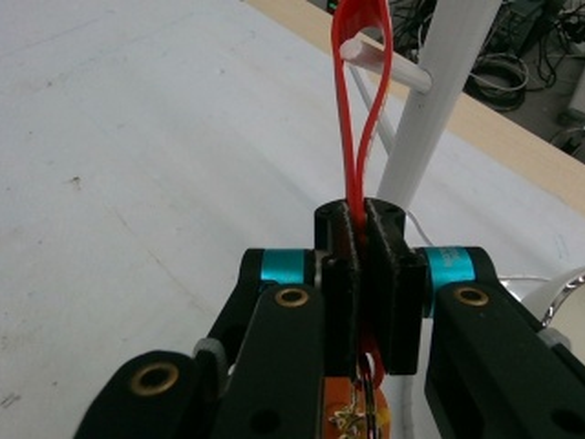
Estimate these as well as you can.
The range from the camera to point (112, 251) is 258 millimeters.
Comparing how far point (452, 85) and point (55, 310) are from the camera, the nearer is point (452, 85).
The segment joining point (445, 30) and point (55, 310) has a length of 246 millimeters.
